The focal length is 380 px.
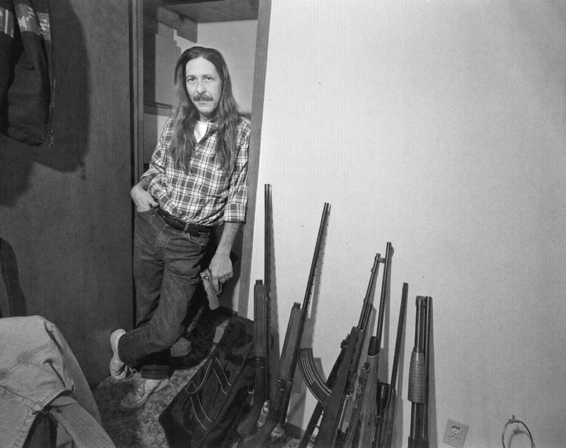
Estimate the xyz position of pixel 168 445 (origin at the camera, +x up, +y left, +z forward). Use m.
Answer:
(-0.79, 0.41, 1.35)

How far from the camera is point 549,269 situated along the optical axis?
102 cm

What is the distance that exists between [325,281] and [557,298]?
668 millimetres

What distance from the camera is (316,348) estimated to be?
1389mm

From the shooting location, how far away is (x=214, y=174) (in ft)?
4.63

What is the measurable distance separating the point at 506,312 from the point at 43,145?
1.56m

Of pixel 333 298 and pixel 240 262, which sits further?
pixel 240 262

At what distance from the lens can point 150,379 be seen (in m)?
1.60

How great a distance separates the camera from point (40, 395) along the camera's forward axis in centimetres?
74

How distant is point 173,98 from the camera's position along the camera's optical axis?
5.05 ft

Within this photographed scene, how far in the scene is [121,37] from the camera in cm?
150

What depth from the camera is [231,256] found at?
61.1 inches

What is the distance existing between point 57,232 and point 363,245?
110cm

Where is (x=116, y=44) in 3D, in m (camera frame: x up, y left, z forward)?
(0.70, 0.65, 1.48)

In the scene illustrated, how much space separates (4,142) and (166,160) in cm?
52

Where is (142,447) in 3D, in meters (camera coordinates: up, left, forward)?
(-0.81, 0.51, 1.37)

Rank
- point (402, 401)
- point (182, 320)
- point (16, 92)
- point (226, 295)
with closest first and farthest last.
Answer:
point (16, 92), point (402, 401), point (182, 320), point (226, 295)

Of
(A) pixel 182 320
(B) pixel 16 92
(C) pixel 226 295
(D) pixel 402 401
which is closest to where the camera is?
(B) pixel 16 92

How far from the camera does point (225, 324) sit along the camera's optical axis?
1753 mm

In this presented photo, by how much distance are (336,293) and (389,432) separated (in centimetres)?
44

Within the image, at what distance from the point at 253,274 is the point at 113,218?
0.64 m

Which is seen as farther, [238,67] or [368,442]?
[238,67]

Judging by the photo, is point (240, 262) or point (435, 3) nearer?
point (435, 3)
